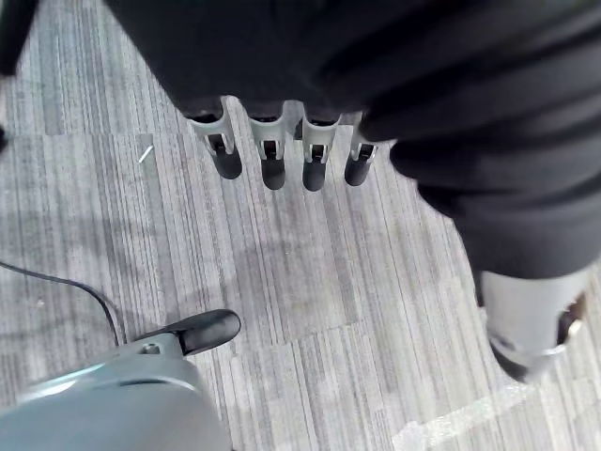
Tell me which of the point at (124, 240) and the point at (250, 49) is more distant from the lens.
The point at (124, 240) sits farther back.
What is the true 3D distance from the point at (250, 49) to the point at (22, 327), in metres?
About 0.629 m, straight-line.
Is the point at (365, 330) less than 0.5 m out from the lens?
No.
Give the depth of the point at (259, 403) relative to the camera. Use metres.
0.566 m, roughly.
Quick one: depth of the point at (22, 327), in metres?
Around 0.471 m.
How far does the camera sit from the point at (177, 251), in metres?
0.557 m.
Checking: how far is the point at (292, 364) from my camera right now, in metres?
It's roughly 0.593 m from the lens.
